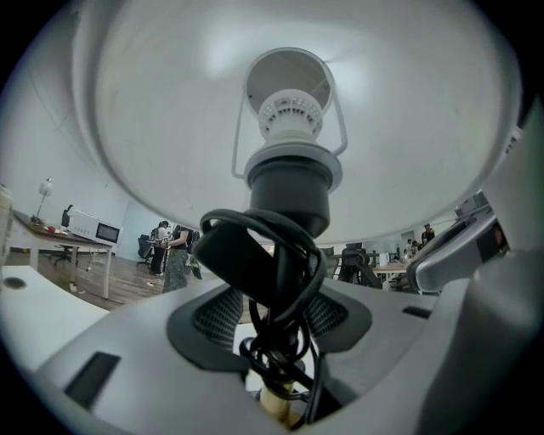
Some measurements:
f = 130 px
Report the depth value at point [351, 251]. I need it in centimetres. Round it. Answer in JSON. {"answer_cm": 155}
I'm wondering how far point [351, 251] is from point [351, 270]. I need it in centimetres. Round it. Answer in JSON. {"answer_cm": 27}
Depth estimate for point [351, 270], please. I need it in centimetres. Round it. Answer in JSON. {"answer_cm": 153}
